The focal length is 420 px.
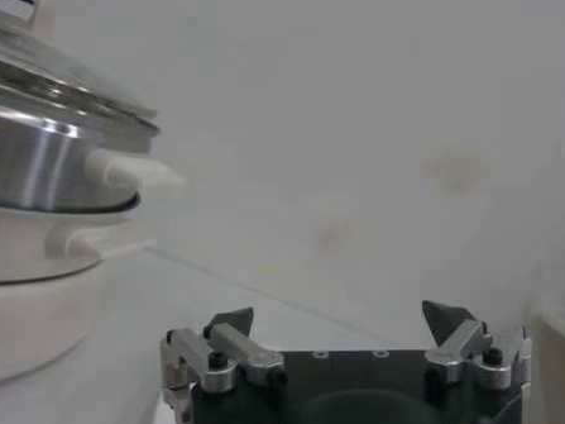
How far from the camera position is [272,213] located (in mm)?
712

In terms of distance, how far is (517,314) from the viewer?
0.713 meters

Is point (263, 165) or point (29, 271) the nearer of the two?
point (29, 271)

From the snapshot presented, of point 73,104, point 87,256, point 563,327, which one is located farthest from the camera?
point 563,327

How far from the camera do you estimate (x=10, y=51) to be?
0.932 feet

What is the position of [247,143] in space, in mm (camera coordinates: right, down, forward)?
(-57, -113, 701)

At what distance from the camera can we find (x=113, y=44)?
0.695 m

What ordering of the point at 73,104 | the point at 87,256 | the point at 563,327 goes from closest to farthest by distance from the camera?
the point at 73,104 → the point at 87,256 → the point at 563,327

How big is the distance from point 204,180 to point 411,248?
0.372m

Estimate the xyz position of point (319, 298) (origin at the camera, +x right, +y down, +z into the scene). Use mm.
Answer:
(65, 150, 727)

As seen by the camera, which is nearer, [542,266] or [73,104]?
[73,104]

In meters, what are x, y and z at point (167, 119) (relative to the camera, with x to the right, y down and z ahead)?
(-0.187, -0.151, 0.704)

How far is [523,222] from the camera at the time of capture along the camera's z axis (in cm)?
69.0

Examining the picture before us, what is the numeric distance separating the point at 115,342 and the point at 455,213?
0.549 meters

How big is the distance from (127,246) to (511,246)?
0.635 metres

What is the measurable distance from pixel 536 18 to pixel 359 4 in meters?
0.293

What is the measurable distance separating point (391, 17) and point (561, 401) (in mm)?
675

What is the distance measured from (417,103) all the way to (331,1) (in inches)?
8.40

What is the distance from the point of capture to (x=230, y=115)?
2.287ft

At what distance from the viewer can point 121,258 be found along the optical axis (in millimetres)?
657

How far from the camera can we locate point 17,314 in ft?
1.036

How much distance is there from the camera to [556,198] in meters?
0.682

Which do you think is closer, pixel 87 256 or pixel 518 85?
pixel 87 256
